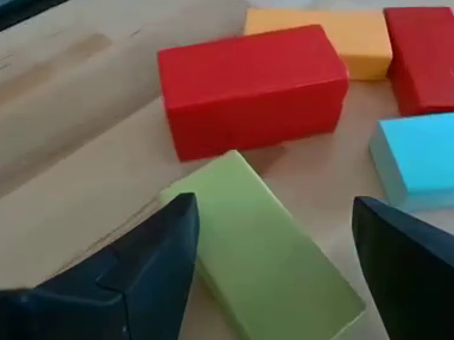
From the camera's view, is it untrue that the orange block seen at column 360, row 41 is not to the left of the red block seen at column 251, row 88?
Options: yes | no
no
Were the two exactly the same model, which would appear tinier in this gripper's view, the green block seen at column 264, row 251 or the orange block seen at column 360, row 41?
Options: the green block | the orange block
the orange block
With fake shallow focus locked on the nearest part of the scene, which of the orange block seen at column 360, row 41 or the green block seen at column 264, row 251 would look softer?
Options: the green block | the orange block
the orange block
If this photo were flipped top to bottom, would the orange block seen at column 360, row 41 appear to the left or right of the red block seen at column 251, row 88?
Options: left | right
right
